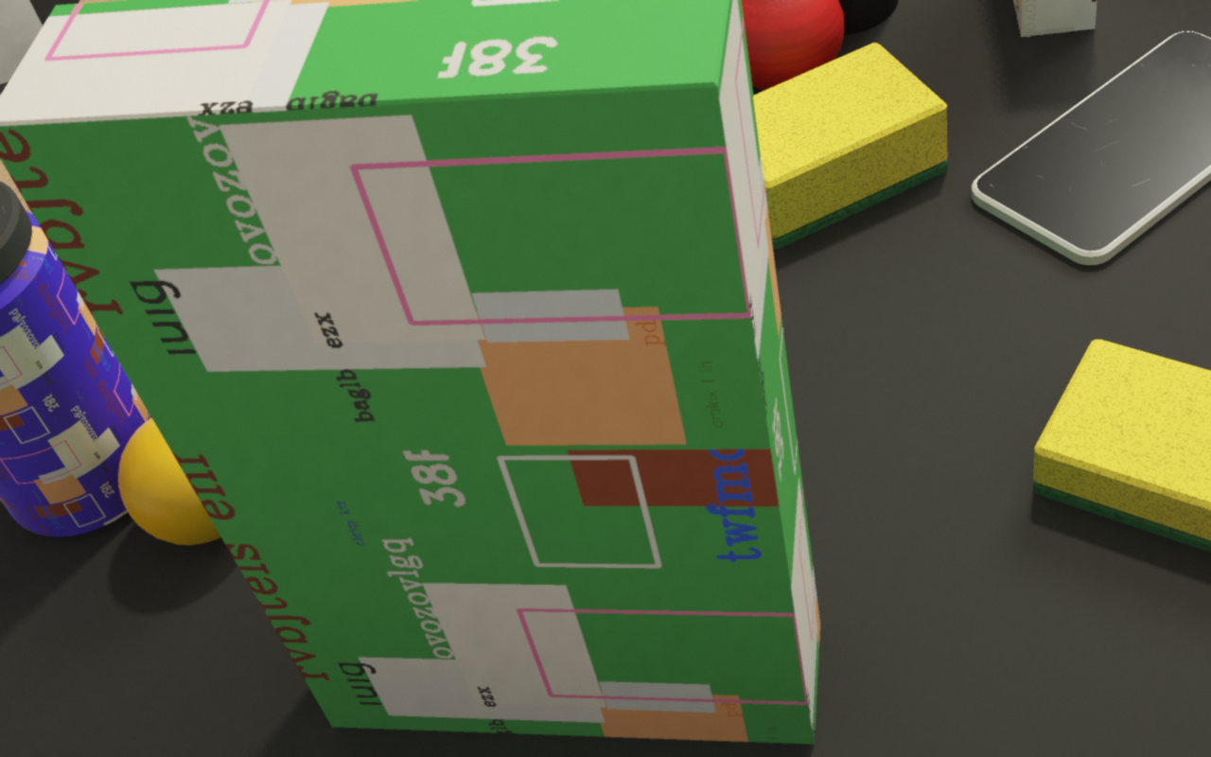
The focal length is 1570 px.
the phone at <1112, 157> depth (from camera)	713 millimetres.
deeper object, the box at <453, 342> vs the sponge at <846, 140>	The sponge.
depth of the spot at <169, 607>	641 millimetres.
